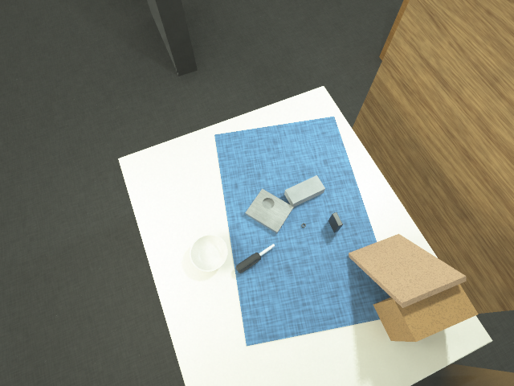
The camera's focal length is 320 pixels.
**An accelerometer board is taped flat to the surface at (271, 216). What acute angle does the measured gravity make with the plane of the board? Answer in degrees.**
About 90°

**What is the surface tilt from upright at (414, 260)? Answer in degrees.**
About 43°

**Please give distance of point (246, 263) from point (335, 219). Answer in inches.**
About 9 inches

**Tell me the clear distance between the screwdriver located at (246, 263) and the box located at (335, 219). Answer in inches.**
About 6 inches

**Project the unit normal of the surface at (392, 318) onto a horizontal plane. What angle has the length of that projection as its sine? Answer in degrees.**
About 90°

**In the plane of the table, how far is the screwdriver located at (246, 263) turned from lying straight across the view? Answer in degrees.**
About 35°

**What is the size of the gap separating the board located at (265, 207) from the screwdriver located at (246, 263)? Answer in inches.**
About 1 inch

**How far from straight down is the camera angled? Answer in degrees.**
About 24°

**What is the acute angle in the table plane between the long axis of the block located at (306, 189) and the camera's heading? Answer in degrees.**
About 64°

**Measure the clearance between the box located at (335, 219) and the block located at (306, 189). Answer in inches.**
About 3 inches

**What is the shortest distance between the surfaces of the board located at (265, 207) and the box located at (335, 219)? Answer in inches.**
About 3 inches

